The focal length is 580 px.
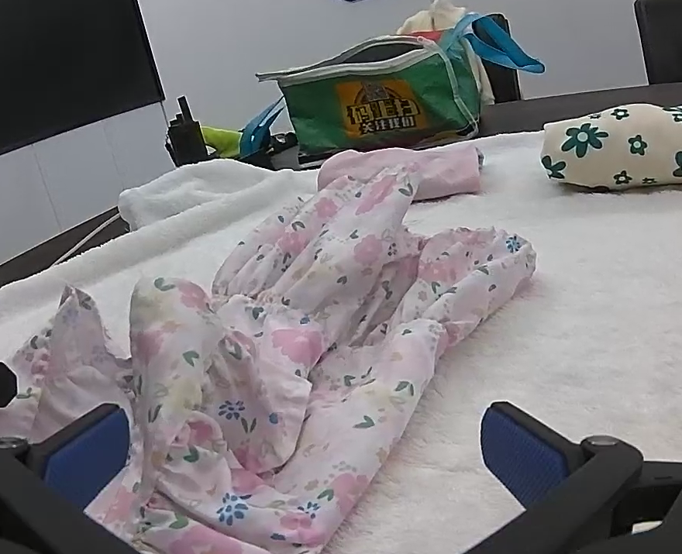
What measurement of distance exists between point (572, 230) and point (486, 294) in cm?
12.7

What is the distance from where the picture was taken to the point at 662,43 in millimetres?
1362

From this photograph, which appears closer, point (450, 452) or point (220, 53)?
point (450, 452)

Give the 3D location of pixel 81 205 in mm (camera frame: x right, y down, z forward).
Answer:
(-1103, -304, 2281)

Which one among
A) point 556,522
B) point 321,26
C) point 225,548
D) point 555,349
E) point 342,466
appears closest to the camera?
point 556,522

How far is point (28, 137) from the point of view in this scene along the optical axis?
205.1 centimetres

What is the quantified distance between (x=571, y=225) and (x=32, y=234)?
2.203 m

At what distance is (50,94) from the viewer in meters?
2.136

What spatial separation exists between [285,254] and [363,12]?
8.825 feet

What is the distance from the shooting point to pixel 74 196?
2.246 m

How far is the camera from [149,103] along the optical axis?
2.608m

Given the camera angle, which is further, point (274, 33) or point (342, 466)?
point (274, 33)

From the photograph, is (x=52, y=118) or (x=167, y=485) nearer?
(x=167, y=485)

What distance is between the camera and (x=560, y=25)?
2.305m

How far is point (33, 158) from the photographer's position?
2078 millimetres

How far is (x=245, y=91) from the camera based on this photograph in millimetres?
3015

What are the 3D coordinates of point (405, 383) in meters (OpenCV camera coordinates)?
(0.025, 0.041, 0.220)

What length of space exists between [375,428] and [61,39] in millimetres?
2565

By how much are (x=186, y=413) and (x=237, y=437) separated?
34 millimetres

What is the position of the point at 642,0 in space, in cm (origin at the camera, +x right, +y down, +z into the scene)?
(89.5, -79.9, 138.3)

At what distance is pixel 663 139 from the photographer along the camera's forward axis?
1.215 ft

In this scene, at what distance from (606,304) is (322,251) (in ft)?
0.475

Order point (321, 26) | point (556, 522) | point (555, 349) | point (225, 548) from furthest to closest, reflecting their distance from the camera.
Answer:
point (321, 26) > point (555, 349) > point (225, 548) > point (556, 522)
